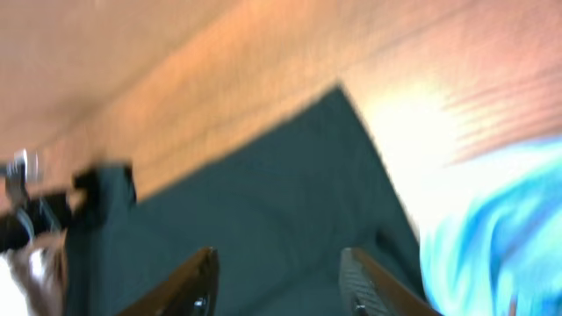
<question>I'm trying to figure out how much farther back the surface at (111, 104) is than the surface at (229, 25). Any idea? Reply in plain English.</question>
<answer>Close to 0.126m.</answer>
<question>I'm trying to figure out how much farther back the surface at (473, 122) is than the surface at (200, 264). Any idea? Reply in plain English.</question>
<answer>Close to 0.176m.</answer>
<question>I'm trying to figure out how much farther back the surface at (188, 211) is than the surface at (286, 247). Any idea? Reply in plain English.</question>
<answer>Close to 0.081m.</answer>
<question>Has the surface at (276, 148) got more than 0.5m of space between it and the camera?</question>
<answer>no</answer>
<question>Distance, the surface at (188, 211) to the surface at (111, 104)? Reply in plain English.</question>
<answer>Looks like 0.282m.</answer>
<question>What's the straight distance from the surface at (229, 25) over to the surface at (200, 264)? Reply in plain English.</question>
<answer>0.399m or so.</answer>
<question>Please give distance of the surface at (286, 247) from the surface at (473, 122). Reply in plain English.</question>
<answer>roughly 0.227m</answer>
